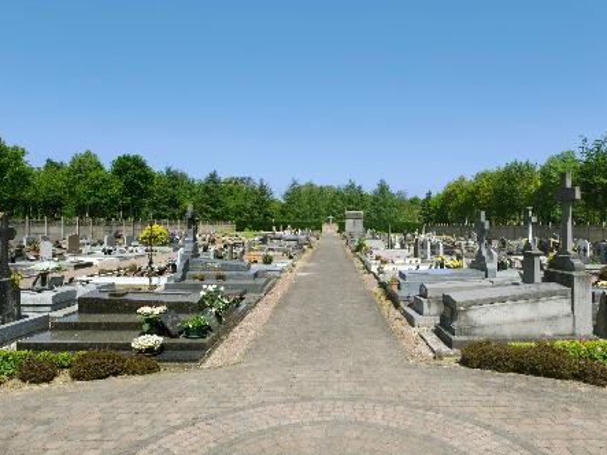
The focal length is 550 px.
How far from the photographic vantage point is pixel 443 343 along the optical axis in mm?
12476

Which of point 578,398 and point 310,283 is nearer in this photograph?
point 578,398

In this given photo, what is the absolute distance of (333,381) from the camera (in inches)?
369

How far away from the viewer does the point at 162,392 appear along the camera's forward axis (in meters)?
8.99

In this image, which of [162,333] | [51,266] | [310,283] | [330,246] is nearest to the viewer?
[162,333]

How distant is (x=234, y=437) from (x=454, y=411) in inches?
123

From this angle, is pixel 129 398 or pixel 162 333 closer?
pixel 129 398

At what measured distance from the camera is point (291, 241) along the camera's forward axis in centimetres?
5652

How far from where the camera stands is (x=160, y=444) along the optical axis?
22.2 ft

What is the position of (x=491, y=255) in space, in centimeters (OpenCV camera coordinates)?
(825, 124, 2348)

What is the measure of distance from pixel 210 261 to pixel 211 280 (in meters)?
3.54

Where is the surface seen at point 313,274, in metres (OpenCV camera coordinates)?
(0.57, 2.56, 29.68)

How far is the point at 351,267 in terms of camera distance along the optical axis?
34.0 metres

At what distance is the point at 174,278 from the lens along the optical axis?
23467 mm

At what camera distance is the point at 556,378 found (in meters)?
9.44

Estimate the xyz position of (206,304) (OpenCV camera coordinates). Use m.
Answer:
(-2.54, 2.05, 14.69)

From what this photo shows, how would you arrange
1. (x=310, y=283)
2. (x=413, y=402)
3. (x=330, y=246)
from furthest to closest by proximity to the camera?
(x=330, y=246) > (x=310, y=283) > (x=413, y=402)

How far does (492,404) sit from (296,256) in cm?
3411

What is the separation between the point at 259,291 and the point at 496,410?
14365 mm

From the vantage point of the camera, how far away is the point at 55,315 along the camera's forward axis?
50.0 ft

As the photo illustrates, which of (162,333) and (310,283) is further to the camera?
(310,283)

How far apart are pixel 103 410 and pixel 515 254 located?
38818 millimetres

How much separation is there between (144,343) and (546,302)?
9.26 metres
